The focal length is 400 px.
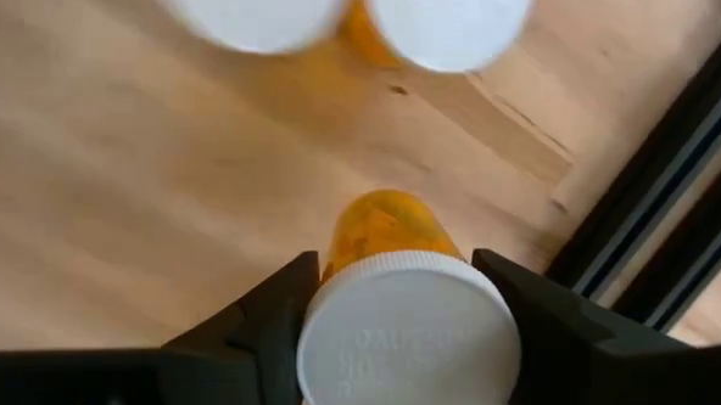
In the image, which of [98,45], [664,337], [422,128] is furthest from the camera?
[422,128]

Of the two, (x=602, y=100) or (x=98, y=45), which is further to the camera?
(x=602, y=100)

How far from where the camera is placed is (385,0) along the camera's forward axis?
0.098m

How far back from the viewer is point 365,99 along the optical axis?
17.1cm

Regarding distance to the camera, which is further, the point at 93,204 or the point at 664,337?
the point at 93,204

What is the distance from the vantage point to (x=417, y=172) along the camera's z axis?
18.6 cm

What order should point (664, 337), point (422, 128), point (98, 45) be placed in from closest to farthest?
point (664, 337)
point (98, 45)
point (422, 128)

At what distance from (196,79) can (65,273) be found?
10.1 centimetres

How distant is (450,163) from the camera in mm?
188

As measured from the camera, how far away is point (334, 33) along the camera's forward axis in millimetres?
160

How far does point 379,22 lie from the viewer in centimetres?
9.9

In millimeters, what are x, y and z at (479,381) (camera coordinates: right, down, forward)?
(23, 34, 76)

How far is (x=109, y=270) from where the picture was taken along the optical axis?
173mm

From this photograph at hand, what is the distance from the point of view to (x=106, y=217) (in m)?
0.165

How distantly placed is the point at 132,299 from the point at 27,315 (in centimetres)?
4.2

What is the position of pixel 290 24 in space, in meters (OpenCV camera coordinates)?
(-0.017, -0.043, 0.095)

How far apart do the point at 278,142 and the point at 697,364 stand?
0.498ft

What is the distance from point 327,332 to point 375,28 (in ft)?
0.244

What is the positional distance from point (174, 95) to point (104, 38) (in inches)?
1.20

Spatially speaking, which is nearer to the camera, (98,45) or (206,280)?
(98,45)

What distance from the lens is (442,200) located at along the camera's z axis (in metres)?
0.194

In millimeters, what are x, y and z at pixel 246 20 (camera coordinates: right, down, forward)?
(-27, -43, 93)
